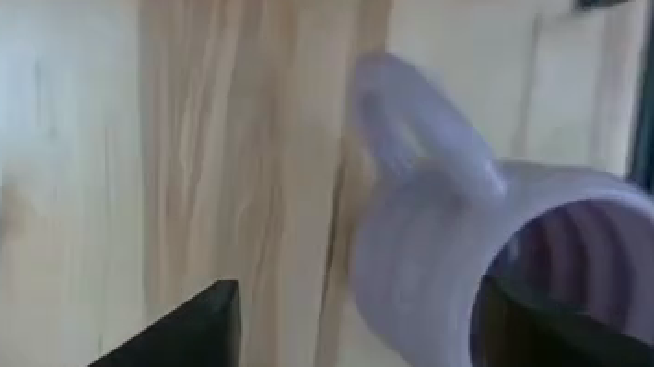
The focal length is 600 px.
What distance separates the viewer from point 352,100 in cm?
25.9

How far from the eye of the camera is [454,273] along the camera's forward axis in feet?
0.533

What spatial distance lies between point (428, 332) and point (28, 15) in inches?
7.40

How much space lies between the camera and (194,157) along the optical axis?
0.244 metres

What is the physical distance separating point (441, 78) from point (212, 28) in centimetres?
10.2

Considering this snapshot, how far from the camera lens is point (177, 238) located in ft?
0.804

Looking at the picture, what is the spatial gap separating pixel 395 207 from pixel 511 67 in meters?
0.108

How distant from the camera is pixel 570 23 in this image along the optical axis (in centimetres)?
28.2

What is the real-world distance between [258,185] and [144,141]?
50 mm

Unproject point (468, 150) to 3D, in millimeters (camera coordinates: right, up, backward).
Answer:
(40, 9, -170)

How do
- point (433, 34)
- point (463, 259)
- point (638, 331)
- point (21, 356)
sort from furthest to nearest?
1. point (433, 34)
2. point (21, 356)
3. point (638, 331)
4. point (463, 259)

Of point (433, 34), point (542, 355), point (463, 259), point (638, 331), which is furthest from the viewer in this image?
point (433, 34)

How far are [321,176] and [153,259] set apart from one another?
78 millimetres

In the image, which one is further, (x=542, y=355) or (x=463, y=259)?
(x=463, y=259)

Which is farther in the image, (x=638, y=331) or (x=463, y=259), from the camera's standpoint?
(x=638, y=331)

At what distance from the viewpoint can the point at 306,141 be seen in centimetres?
25.5

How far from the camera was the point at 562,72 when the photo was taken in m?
0.282

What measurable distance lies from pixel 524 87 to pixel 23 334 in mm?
241

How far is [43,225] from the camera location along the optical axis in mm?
232

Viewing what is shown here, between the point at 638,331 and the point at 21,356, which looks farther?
the point at 21,356

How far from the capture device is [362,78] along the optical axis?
25.9 cm

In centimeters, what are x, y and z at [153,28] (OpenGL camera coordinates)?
(-6.9, 6.2, -23.8)

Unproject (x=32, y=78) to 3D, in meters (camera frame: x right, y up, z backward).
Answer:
(-0.115, 0.041, -0.228)
